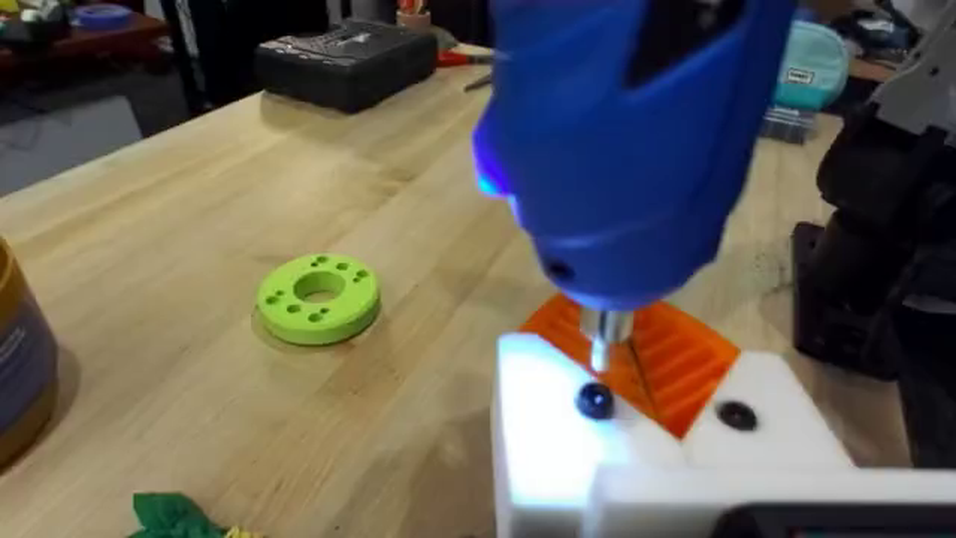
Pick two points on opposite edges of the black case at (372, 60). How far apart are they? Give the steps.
Physical size: about 26.6 cm
Endpoints: (264, 89), (436, 43)
Size in the image = sqrt((436 - 264)^2 + (89 - 43)^2) = 178 px
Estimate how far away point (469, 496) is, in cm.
30.3
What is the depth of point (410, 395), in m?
0.356
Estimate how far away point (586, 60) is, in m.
0.098
